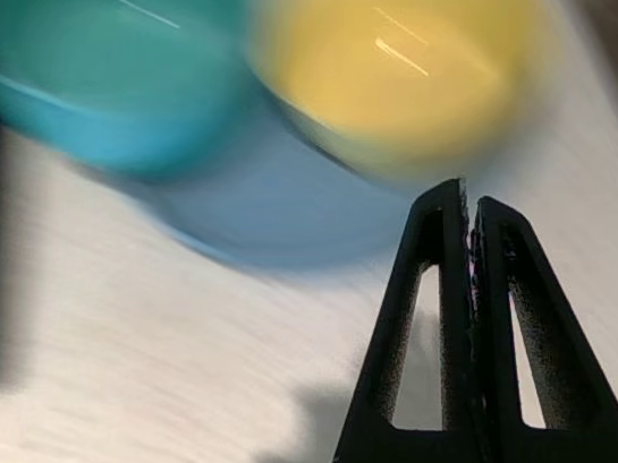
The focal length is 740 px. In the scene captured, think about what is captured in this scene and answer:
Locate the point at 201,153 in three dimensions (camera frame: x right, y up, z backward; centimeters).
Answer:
(-4.6, 3.4, -32.8)

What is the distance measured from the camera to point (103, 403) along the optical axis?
0.296 m

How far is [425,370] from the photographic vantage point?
30.6cm

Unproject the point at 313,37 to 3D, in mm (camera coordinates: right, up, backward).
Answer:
(3, 91, -351)

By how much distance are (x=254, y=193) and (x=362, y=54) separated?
89 mm

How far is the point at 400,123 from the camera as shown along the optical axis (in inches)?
13.17

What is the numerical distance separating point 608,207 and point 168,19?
0.213m

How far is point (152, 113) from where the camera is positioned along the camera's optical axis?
0.947 feet

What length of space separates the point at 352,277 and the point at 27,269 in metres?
0.141

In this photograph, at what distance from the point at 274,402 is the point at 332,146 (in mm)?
105

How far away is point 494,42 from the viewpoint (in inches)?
12.89

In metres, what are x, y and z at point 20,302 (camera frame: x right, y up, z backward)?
(-0.120, -0.030, -0.325)

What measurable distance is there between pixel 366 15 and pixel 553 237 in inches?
5.54

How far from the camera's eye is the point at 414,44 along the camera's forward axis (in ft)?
1.156

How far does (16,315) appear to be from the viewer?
1.057 ft

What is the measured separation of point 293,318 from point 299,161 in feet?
0.247

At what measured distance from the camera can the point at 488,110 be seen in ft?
0.964

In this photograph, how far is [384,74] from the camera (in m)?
0.350
